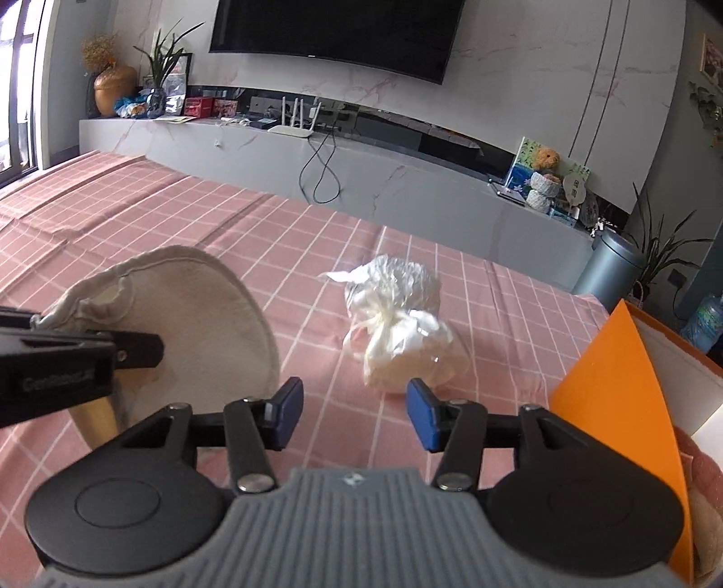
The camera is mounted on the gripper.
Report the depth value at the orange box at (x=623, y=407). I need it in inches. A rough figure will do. Roughly 6 in from the viewpoint.
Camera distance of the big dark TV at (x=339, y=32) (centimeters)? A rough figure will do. It's roughly 116 cm from the lens.
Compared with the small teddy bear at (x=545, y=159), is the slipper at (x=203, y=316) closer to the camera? Yes.
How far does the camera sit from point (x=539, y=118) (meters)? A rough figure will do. Close to 1.24 m.
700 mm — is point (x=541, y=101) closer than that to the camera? No.
